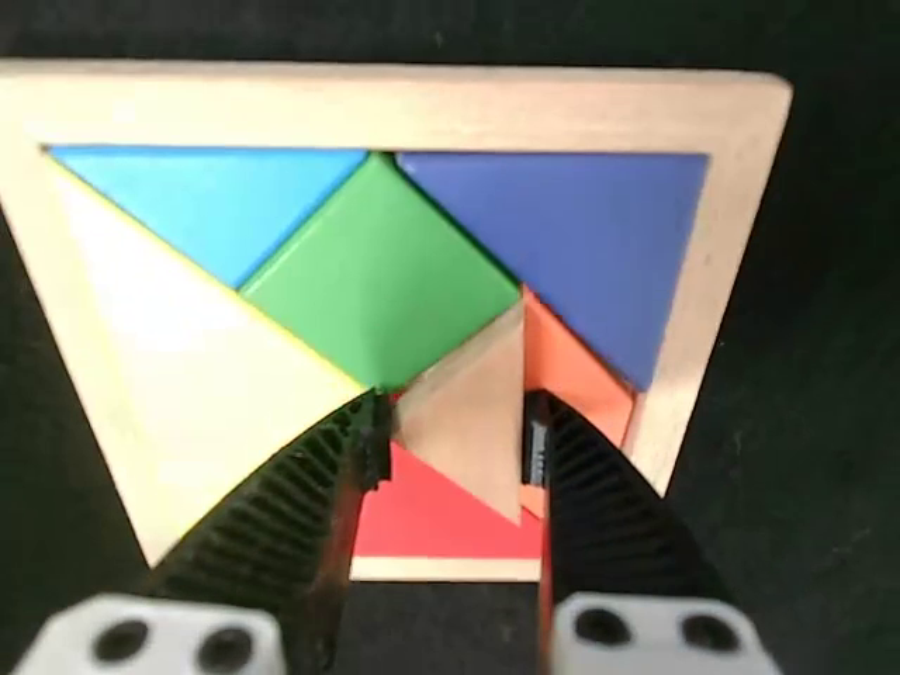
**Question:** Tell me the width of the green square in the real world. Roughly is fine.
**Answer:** Around 36 millimeters.

